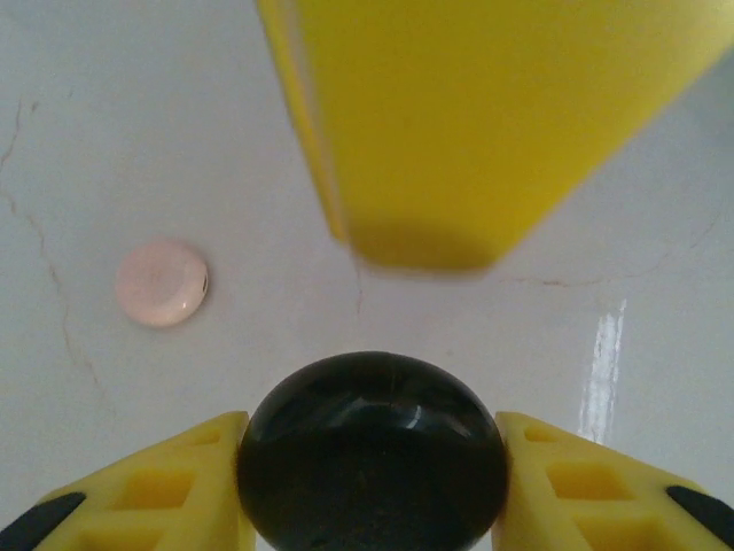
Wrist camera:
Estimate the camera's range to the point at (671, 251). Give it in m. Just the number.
0.255

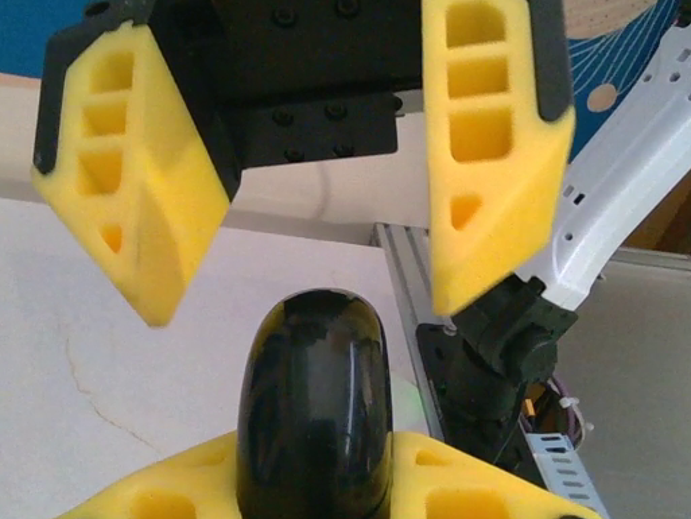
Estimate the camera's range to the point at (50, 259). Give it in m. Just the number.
0.524

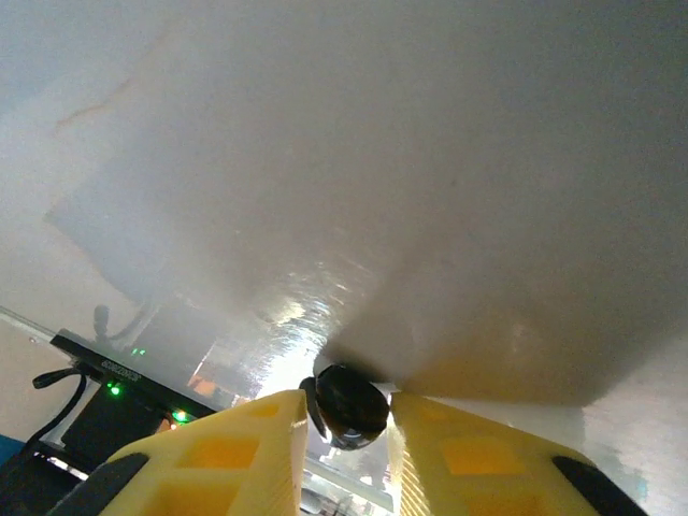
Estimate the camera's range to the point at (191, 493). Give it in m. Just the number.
0.058

